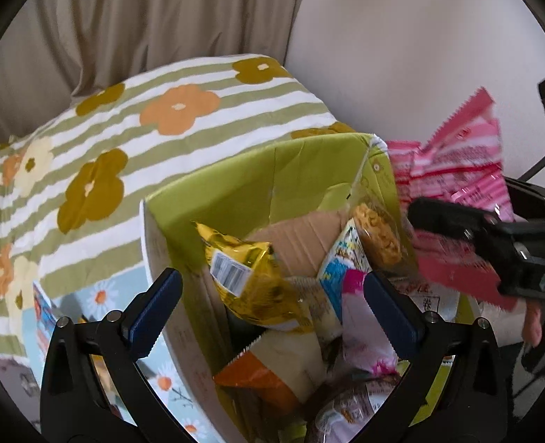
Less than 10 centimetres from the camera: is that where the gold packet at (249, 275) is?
No
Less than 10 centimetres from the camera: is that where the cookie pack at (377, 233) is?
No
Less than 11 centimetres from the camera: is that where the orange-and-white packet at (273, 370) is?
No
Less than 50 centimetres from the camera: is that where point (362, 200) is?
Yes
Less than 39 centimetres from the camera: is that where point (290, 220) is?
Yes
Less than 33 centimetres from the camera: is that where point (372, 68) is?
No
